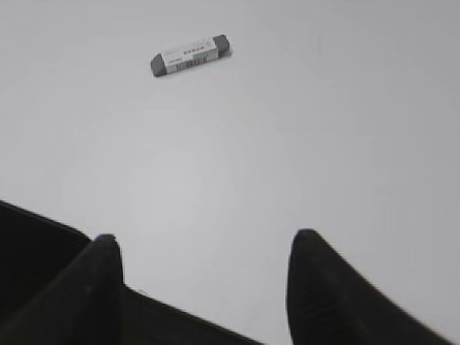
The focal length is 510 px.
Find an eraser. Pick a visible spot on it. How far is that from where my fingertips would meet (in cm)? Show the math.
Where the fingertips would meet: pixel (207, 271), depth ≈ 12.1 cm
Eraser: pixel (204, 51), depth ≈ 39.9 cm
Forward = object depth - fingertip depth = 39.9 - 12.1 = 27.8 cm
Right of the fingertips ≈ -0.5 cm
Down from the fingertips ≈ -11.5 cm
Straight-line distance = sqrt(forward^2 + right^2 + down^2) = sqrt(27.8^2 + (-0.5)^2 + (-11.5)^2) = 30.1 cm
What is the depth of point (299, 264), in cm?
10.9
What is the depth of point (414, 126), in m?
0.370
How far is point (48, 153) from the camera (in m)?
0.377
